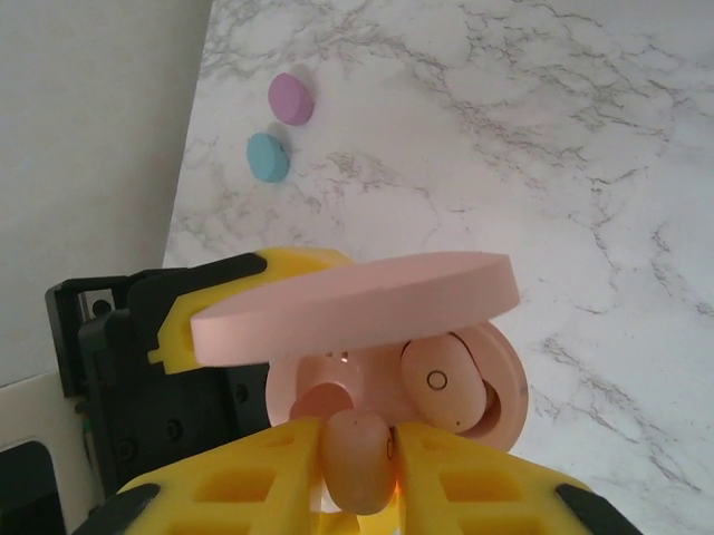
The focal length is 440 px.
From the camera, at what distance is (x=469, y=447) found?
0.249 ft

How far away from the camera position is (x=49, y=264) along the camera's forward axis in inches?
23.58

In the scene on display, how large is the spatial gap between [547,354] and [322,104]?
0.34m

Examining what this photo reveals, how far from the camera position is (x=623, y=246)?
301 millimetres

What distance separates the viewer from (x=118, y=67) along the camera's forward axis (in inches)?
23.62

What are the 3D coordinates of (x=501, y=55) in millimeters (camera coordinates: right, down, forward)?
(118, -177, 358)

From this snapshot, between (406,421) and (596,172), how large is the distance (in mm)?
289

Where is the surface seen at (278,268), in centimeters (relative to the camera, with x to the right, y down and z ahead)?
(-2.0, -0.1, 11.1)

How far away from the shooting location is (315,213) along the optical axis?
0.48 metres

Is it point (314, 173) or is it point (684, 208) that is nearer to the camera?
point (684, 208)

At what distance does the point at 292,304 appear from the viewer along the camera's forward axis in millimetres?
64

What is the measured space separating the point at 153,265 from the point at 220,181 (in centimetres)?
23.5

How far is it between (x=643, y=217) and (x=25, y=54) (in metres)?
0.67

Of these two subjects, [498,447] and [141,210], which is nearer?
[498,447]

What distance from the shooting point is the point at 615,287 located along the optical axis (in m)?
0.30

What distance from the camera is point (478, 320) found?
0.212 feet

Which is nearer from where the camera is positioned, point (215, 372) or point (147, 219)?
point (215, 372)
